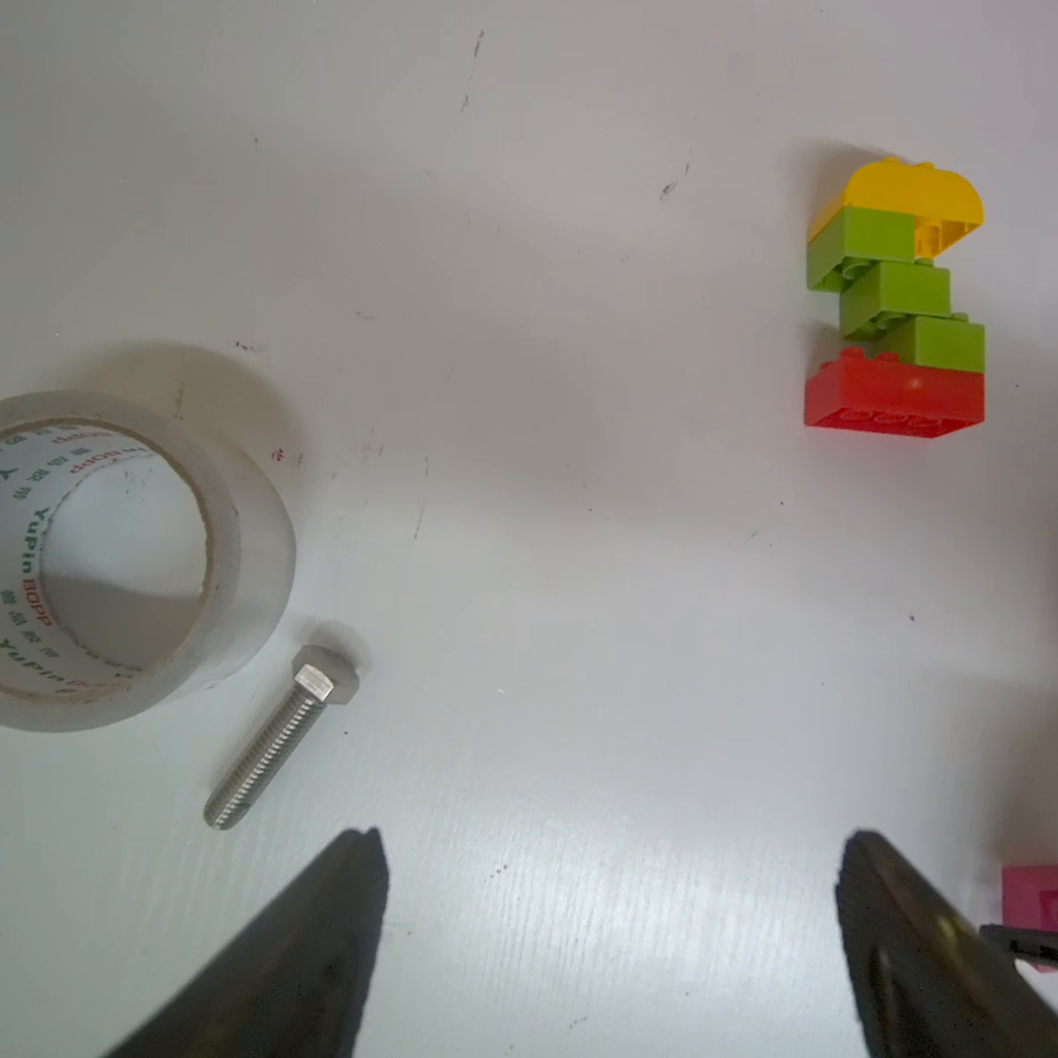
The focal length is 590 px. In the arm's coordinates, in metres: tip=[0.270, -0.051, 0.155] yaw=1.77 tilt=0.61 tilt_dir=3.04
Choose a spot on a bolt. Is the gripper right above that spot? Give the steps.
Bolt: at (283, 733)
Spot straight below the gripper: (540, 703)
Offset right in the picture ~ -0.093 m
Offset up in the picture ~ -0.005 m
Picture right, in the arm's axes = (cos(yaw), sin(yaw)) = (cos(1.77), sin(1.77)) = (-0.198, 0.980)
Picture up, in the arm's axes = (-sin(yaw), cos(yaw)) = (-0.980, -0.198)
Move = offset right * picture right + offset up * picture up = -0.093 * (-0.198, 0.980) + (-0.005) * (-0.980, -0.198) = (0.023, -0.090) m
Target = tip + move = (0.270, -0.051) + (0.023, -0.090) = (0.293, -0.141) m
Length of the move = sqrt(0.023**2 + (-0.090)**2) = 0.093 m
Lined up (within 0.02 m)? 0.093 >= 0.02, so no
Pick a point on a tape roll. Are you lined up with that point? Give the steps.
Tape roll: at (81, 559)
Spot straight below the gripper: (540, 703)
Offset right in the picture ~ -0.168 m
Offset up in the picture ~ 0.054 m
Picture right, in the arm's axes = (cos(yaw), sin(yaw)) = (cos(1.77), sin(1.77)) = (-0.198, 0.980)
Picture up, in the arm's axes = (-sin(yaw), cos(yaw)) = (-0.980, -0.198)
Move = offset right * picture right + offset up * picture up = -0.168 * (-0.198, 0.980) + 0.054 * (-0.980, -0.198) = (-0.020, -0.175) m
Target = tip + move = (0.270, -0.051) + (-0.020, -0.175) = (0.250, -0.226) m
Length of the move = sqrt((-0.020)**2 + (-0.175)**2) = 0.176 m
Lined up (within 0.02 m)? 0.176 >= 0.02, so no
